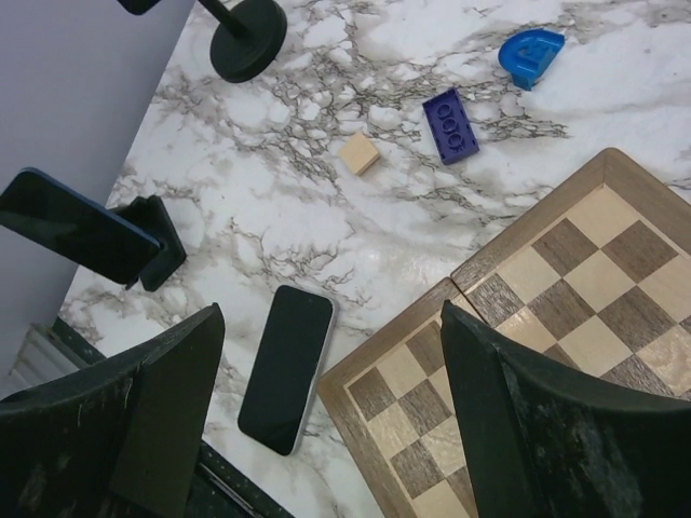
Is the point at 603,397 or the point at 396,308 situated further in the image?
the point at 396,308

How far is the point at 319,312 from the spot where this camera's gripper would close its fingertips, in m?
0.236

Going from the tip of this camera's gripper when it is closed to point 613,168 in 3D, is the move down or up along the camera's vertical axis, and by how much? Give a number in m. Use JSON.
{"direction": "up", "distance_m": 0.082}

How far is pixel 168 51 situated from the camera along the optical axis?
0.644 meters

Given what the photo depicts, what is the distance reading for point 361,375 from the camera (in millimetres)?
336

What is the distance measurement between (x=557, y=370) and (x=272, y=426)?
34.1 cm

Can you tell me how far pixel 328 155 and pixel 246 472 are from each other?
12.44 inches

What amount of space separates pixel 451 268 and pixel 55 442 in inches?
12.21

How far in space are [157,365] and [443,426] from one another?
246 mm

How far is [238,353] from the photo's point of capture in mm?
429

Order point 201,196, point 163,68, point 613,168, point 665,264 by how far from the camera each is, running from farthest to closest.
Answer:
point 163,68 → point 201,196 → point 613,168 → point 665,264

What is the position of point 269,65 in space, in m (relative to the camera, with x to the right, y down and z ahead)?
(-0.095, -0.236, 0.506)

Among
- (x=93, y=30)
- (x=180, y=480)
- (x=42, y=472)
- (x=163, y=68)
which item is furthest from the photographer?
(x=163, y=68)

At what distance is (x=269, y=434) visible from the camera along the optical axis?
0.382 m

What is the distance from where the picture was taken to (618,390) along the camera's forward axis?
0.252ft

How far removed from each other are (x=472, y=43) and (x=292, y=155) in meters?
0.207

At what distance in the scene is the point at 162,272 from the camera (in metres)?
0.501

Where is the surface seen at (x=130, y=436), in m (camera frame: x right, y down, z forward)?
(-0.046, 0.037, 0.088)

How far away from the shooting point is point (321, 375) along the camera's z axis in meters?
0.379

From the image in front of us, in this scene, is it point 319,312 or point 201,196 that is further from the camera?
point 201,196

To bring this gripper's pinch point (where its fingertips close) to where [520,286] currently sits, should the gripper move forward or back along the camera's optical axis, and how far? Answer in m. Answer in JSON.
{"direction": "forward", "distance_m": 0.147}

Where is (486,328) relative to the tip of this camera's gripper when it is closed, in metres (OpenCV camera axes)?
(0.044, -0.001, -0.032)

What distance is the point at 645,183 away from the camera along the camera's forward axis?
0.900 feet

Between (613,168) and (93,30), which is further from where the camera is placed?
(93,30)

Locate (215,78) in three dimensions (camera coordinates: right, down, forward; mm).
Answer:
(-173, -239, 549)

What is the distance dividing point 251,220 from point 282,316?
122mm

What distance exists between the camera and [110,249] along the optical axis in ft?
1.494
